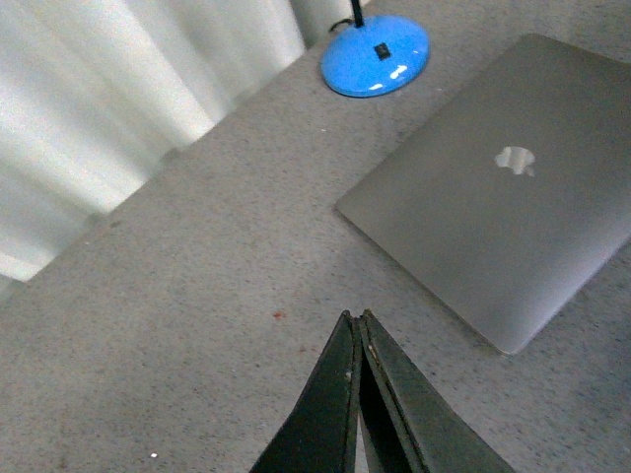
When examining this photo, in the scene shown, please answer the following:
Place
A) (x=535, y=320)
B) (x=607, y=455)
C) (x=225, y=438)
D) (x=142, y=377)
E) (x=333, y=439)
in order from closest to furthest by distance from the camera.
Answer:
(x=333, y=439) → (x=607, y=455) → (x=535, y=320) → (x=225, y=438) → (x=142, y=377)

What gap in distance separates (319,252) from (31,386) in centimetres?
34.5

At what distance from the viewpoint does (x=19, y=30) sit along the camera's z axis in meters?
0.36

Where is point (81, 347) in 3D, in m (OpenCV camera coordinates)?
(-0.255, 0.114, 0.425)

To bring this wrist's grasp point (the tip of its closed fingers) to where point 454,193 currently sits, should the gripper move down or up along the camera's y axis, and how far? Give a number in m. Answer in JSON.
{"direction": "up", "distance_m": 0.068}

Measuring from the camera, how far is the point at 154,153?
525 mm

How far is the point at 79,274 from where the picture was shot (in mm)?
478

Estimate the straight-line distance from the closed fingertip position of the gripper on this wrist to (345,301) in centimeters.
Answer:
26.1

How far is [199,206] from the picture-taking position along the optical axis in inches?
18.56

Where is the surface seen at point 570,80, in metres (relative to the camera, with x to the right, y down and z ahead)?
(0.257, -0.164, 0.393)

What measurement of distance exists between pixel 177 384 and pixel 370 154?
0.31 m

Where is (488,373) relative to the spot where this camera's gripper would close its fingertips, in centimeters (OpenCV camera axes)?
(12.3, 7.9, 19.7)

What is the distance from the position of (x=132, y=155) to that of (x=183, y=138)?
0.228 feet

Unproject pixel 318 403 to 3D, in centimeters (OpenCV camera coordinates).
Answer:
(0.1, 2.8, 6.8)

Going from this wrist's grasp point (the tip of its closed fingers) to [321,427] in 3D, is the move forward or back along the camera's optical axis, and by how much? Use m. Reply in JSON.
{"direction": "back", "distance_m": 0.039}

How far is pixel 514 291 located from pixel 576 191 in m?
0.11

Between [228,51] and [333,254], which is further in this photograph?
[228,51]

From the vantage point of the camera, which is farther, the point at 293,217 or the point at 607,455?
the point at 293,217

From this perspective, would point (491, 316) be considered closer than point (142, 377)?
Yes

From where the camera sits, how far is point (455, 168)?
384mm

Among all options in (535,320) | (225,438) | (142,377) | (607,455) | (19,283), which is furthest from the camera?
(19,283)

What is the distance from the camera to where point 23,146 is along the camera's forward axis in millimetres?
406

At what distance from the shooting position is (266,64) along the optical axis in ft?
1.79

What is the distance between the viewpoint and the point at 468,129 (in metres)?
0.40

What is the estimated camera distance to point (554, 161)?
1.167 feet

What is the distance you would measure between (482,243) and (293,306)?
0.588 feet

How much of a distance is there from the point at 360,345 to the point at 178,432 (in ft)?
1.08
